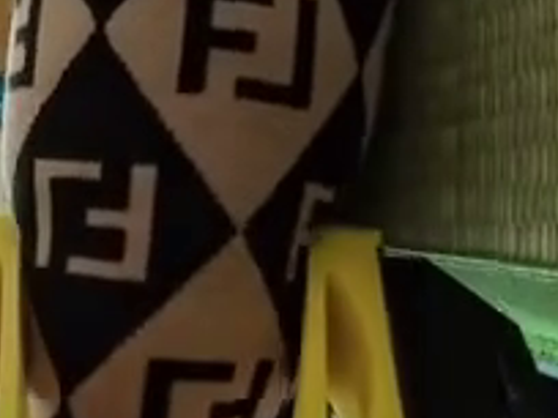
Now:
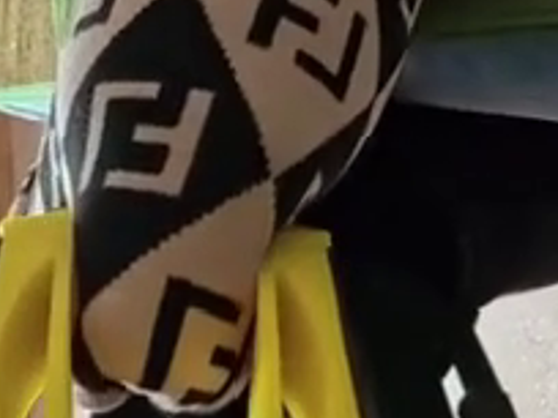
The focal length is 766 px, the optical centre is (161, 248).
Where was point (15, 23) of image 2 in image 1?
hidden
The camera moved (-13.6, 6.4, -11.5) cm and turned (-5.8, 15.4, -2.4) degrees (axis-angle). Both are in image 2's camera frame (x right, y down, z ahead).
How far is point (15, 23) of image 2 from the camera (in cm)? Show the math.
Same point in image 1: hidden, so can't triangulate
Depth by eye ≈ 99.3 cm
